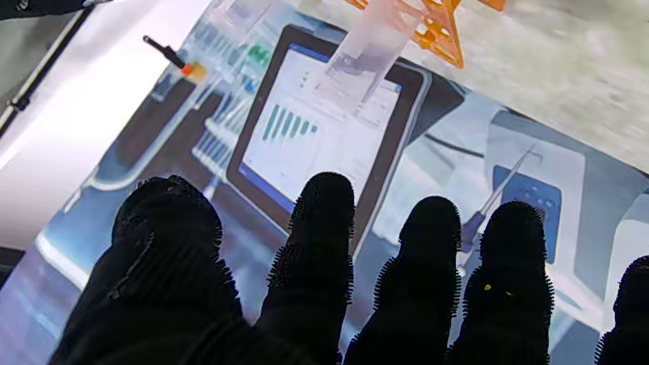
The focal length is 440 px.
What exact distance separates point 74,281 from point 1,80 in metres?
0.816

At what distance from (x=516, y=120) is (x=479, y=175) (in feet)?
0.341

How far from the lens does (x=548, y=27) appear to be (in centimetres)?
27.3

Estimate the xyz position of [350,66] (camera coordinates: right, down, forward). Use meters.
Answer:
(0.013, -0.057, 0.219)

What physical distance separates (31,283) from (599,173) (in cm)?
123.2

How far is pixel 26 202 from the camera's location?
354.4cm

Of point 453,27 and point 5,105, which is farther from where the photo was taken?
point 5,105

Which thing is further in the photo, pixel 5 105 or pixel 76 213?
pixel 5 105

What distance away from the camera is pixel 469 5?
324 mm

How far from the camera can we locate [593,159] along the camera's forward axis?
57.6 centimetres

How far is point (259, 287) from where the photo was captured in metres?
0.799

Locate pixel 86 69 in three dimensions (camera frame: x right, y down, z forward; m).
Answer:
(-0.696, -0.332, 1.397)

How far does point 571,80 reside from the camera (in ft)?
1.057

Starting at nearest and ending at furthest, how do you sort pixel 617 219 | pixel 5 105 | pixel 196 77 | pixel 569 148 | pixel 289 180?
pixel 617 219 < pixel 569 148 < pixel 289 180 < pixel 196 77 < pixel 5 105

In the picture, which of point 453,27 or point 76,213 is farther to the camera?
point 76,213

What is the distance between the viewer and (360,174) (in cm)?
77.4

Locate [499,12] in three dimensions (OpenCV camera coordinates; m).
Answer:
(0.123, -0.119, 0.299)

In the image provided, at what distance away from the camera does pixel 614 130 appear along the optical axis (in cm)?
35.5

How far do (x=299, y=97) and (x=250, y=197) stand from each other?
22.5 centimetres

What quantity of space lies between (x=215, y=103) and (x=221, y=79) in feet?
0.204

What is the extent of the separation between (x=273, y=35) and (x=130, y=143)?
0.422 meters

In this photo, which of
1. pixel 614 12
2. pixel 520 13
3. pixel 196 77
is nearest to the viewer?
pixel 614 12

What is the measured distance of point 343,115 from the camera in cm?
84.4
